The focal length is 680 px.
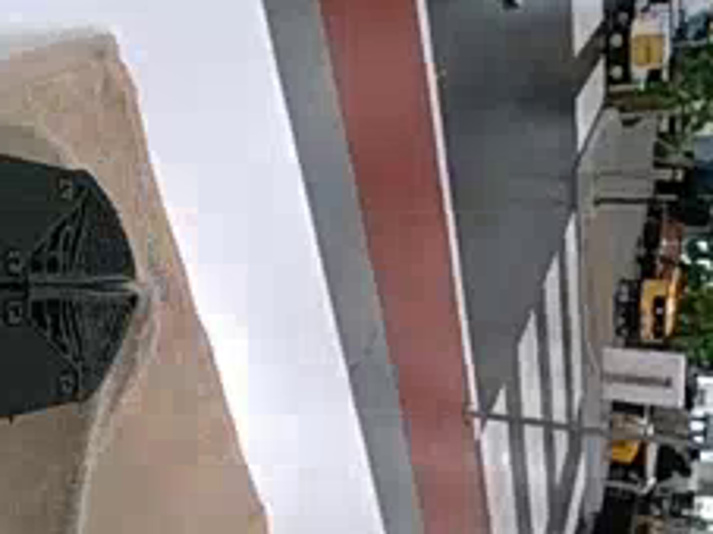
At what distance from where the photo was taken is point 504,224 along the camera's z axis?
171.13 inches

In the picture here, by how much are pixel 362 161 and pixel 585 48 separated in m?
5.357

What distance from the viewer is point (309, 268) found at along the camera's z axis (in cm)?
64.2

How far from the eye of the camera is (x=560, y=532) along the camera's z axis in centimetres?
659.5

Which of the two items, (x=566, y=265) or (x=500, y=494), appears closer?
(x=500, y=494)

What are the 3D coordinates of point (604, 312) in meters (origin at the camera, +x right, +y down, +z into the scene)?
(3.087, 0.571, 8.409)

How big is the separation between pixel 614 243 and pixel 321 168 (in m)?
7.474

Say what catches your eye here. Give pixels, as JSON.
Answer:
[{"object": "towel", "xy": [183, 491]}]

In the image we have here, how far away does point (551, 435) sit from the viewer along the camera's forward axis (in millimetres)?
5980

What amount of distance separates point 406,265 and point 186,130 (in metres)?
2.450

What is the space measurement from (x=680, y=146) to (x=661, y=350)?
116.64 inches

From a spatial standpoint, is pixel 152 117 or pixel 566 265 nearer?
pixel 152 117

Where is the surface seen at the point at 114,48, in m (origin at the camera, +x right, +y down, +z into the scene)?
(-0.149, -0.134, 0.422)

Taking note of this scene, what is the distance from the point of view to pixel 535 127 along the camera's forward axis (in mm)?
5022

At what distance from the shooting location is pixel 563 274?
6.151 meters

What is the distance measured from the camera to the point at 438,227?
127.76 inches

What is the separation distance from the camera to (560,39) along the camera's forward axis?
5756 millimetres

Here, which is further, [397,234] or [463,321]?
[463,321]
